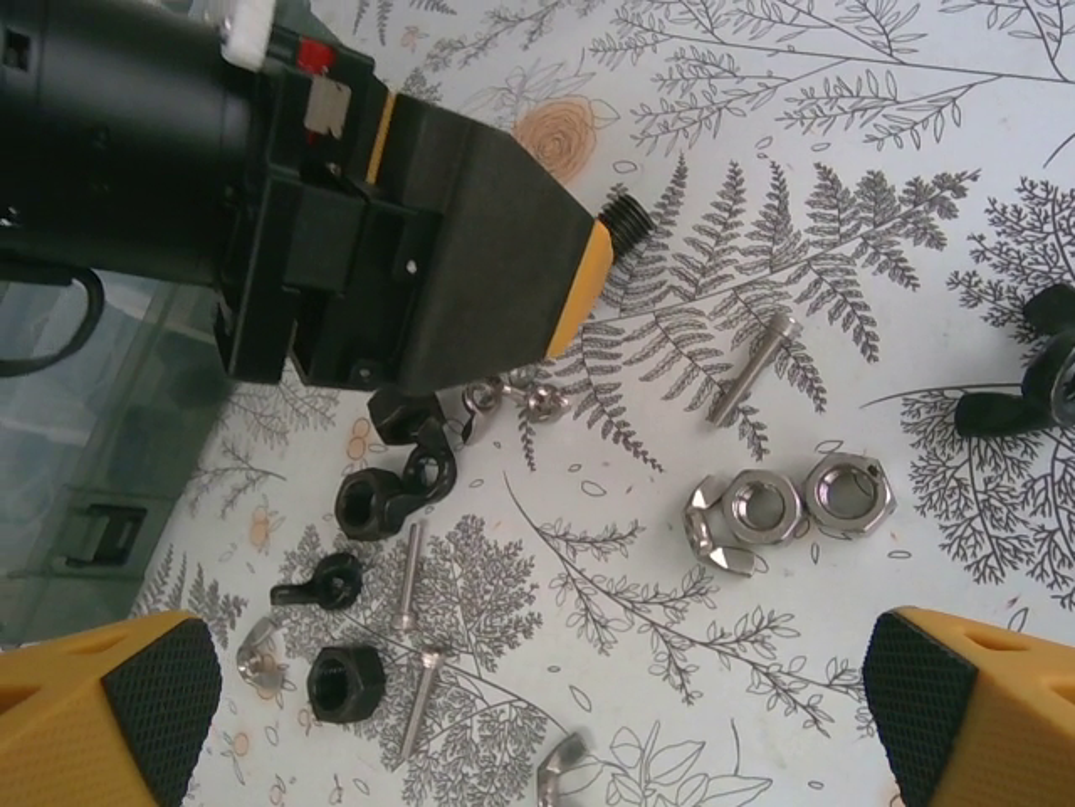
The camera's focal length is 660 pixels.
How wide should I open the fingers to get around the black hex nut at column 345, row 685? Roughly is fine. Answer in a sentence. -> The real width of the black hex nut at column 345, row 685 is roughly 3 cm.
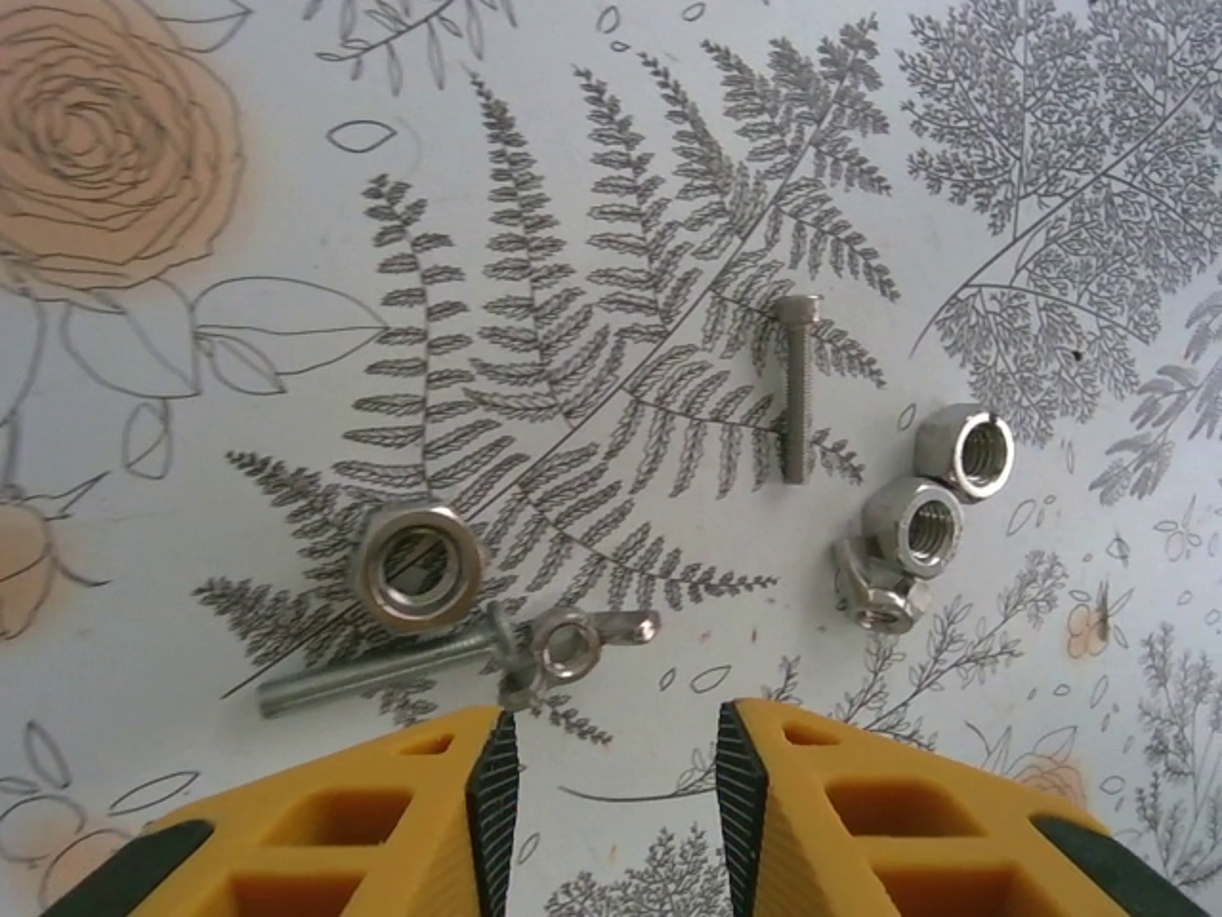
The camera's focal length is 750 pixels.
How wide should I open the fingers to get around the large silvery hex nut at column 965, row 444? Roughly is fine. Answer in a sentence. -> The real width of the large silvery hex nut at column 965, row 444 is roughly 2 cm.
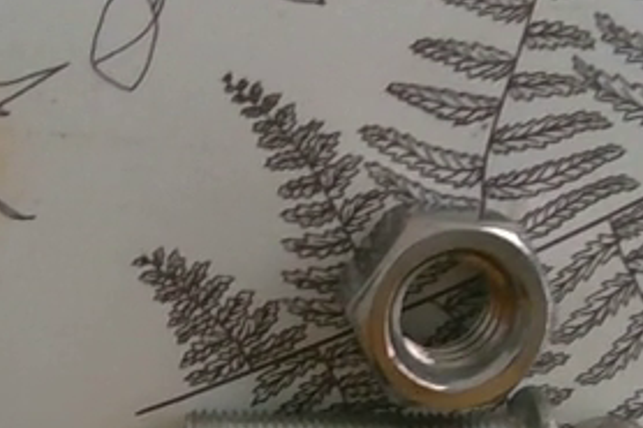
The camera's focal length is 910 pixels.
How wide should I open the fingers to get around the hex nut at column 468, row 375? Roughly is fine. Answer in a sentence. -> The real width of the hex nut at column 468, row 375 is roughly 2 cm.
